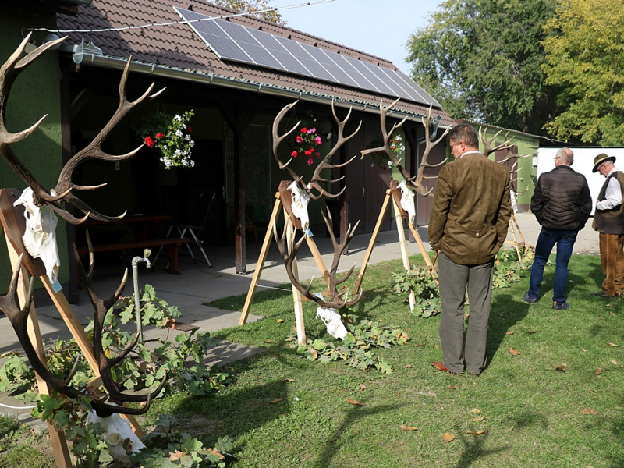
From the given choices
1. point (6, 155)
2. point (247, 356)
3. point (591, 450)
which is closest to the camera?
point (6, 155)

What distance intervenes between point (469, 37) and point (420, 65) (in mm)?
5386

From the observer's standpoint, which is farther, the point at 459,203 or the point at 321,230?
the point at 321,230

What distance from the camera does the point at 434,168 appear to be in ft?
59.3

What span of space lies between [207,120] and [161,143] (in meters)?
5.09

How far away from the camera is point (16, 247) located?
9.52 ft

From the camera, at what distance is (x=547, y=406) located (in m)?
4.23

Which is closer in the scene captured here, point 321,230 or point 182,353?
point 182,353

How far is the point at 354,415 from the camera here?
4.03m

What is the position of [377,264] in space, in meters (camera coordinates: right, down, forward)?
(1.27, 0.60, 10.59)

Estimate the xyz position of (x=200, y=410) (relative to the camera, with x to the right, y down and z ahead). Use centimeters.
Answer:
(-83, 132, 406)

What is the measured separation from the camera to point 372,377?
480 centimetres

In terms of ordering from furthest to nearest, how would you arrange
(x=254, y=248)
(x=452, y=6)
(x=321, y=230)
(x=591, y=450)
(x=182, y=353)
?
1. (x=452, y=6)
2. (x=321, y=230)
3. (x=254, y=248)
4. (x=182, y=353)
5. (x=591, y=450)

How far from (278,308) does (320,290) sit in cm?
134

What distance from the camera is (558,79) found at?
101ft

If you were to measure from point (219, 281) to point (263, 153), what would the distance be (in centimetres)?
636

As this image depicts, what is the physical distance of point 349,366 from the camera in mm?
5051

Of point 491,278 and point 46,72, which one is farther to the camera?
point 46,72

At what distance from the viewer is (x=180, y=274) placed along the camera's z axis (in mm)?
9398

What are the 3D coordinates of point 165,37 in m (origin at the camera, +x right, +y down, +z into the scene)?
(-2.72, -3.66, 10.14)

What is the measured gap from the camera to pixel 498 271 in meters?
9.23

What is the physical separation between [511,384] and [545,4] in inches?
1375

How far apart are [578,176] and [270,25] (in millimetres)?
10080
